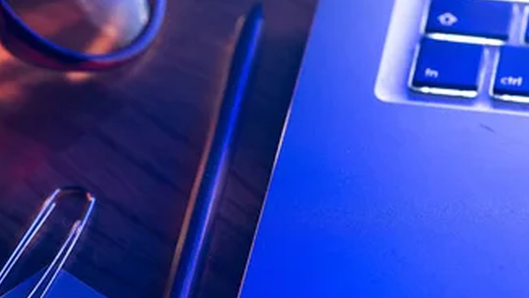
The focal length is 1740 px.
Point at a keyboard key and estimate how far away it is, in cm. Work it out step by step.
Pixel: (469, 17)
Edges: (429, 13), (508, 21)
Size in pixels = sqrt((508 - 429)^2 + (21 - 13)^2) = 79 px
Physical size ≈ 2.1 cm
Depth = focal length * physical size / size in pixels = 1740 * 2.1 / 79 = 46.3 cm
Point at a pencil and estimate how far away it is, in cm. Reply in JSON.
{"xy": [188, 268], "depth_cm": 42.8}
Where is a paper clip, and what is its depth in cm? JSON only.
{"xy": [15, 297], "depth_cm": 42.8}
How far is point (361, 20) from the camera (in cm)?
46.6
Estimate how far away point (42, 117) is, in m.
0.477
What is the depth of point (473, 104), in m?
0.441
